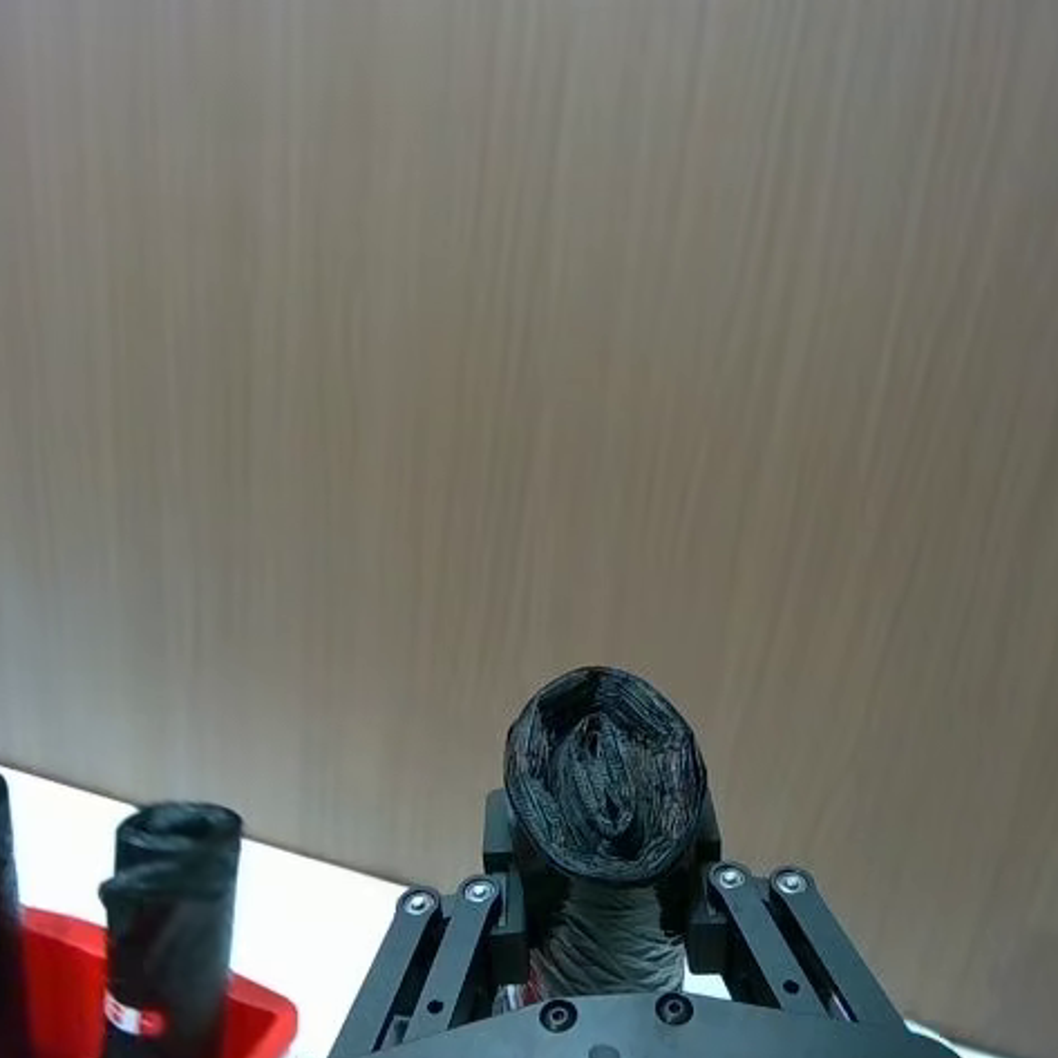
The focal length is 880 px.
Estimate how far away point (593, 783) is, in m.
0.141
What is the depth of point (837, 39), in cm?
36.4
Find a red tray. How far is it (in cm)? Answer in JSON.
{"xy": [61, 945], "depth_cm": 39.6}
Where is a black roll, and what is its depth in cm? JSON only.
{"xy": [166, 895], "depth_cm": 32.5}
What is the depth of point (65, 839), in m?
0.556
